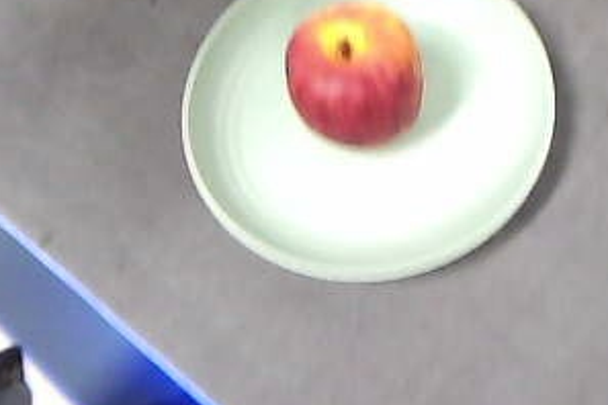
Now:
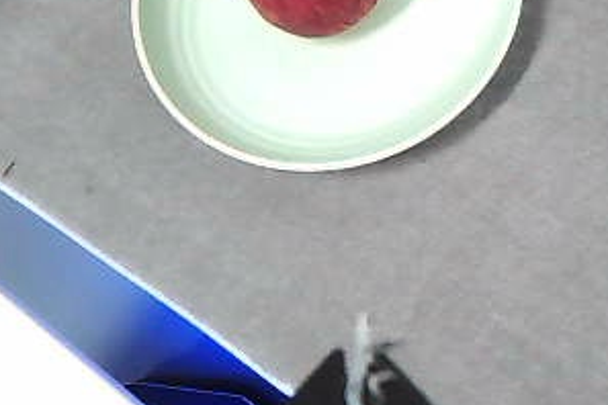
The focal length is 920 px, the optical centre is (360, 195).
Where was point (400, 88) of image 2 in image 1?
[427, 205]
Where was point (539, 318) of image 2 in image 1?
out of view
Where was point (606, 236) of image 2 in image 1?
out of view
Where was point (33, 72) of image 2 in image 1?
[81, 148]
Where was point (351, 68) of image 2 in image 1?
[383, 180]
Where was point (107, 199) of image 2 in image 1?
[138, 278]
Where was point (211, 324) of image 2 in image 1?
out of view
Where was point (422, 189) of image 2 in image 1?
[439, 303]
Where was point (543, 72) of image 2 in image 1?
[564, 205]
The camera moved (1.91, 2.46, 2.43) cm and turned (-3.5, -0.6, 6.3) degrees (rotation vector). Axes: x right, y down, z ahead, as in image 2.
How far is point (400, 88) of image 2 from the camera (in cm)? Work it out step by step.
Match in image 1: (427, 205)
Lens distortion: small
Corrected for the turn = (427, 205) rotated by (3.5, 0.6, -6.3) degrees = (434, 141)
Parallax in y = 141 − 88 = 53 px
Pixels from centre = 141 − 195 = -54 px
Depth = (focal length × move down − pixels from centre × move ahead) / parallax = (920 × 2.46 − (-54) × 2.43) / 53 = (2263.2 − (-131.22)) / 53 = 2394.42 / 53 = 45.2 cm
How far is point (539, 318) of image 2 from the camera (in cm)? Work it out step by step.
Match in image 1: out of view, so can't triangulate
Depth by eye ≈ 42.1 cm
